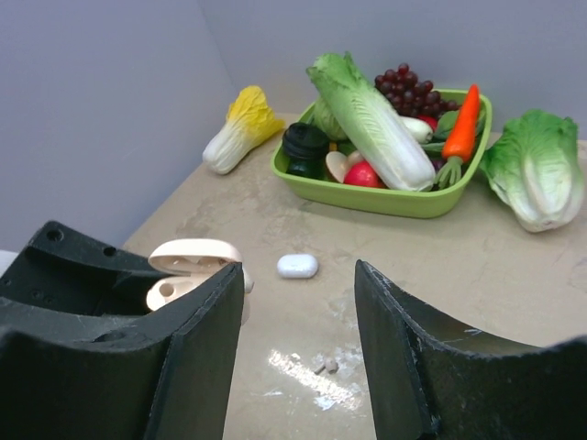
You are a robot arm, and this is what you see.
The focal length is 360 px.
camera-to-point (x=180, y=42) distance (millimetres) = 804
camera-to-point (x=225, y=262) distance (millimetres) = 191
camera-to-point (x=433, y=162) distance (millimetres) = 567
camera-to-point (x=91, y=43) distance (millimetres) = 659
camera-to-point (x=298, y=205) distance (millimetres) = 687
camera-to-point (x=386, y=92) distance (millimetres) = 636
